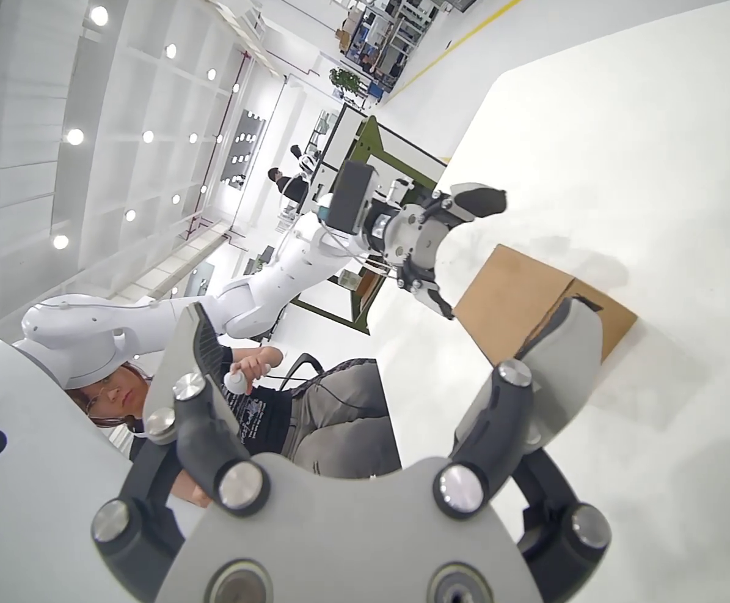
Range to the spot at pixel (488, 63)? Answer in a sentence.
In camera coordinates, the spot at pixel (488, 63) has a depth of 6.5 ft.

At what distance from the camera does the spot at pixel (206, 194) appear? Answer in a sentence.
The depth of the spot at pixel (206, 194) is 18.7 ft.

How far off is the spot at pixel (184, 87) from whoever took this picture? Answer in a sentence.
The range from the camera to the spot at pixel (184, 87) is 14.5 ft.

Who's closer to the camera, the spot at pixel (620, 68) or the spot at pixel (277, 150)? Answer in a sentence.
Of the spot at pixel (620, 68) and the spot at pixel (277, 150), the camera is closer to the spot at pixel (620, 68).

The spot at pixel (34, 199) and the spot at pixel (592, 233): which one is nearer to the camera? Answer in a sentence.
Comparing the spot at pixel (34, 199) with the spot at pixel (592, 233), the nearer to the camera is the spot at pixel (592, 233).

